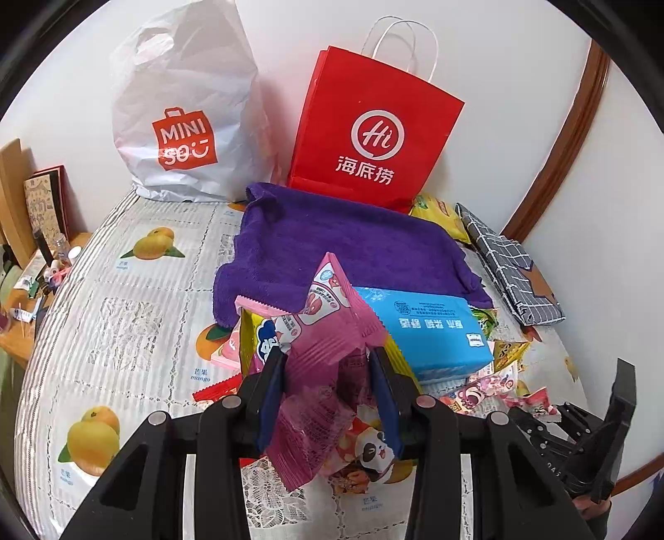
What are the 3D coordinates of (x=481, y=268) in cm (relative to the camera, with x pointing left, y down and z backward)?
(-32.8, -4.2, -47.0)

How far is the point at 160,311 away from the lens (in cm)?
21.2

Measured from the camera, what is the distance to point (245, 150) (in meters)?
0.30

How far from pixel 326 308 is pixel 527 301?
49.5 cm

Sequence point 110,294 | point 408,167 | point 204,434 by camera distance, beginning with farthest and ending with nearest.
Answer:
1. point 408,167
2. point 110,294
3. point 204,434

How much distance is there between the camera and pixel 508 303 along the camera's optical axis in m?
0.41

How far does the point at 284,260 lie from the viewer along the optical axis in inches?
11.78

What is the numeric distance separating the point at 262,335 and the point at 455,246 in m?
0.42

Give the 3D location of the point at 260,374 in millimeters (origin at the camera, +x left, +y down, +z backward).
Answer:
(25, 32, -89)

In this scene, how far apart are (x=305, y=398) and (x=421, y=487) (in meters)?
0.07

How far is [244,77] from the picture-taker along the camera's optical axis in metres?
0.23

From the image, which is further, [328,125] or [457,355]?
[328,125]

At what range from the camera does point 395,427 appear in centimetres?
6.8

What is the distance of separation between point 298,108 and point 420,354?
43.7cm

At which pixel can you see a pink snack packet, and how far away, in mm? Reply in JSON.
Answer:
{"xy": [320, 332], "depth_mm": 105}

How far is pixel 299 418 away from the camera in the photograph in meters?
0.11

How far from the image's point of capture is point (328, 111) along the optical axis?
30.2 centimetres
